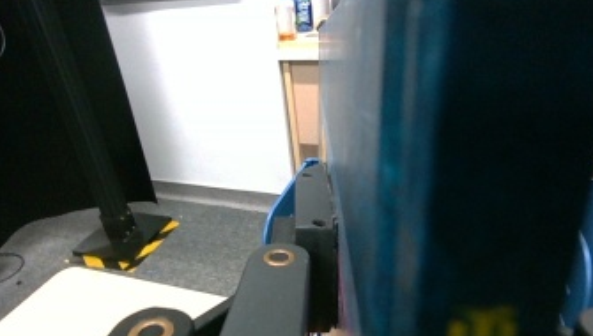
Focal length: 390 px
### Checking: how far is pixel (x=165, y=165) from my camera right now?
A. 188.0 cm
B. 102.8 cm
A.

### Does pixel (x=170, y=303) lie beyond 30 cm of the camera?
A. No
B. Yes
B.

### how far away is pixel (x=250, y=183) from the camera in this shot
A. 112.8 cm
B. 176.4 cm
B.

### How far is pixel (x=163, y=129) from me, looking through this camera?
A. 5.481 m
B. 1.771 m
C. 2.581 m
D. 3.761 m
B.

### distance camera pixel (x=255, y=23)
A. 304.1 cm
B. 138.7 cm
B.

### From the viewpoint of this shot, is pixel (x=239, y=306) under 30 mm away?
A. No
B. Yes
A.

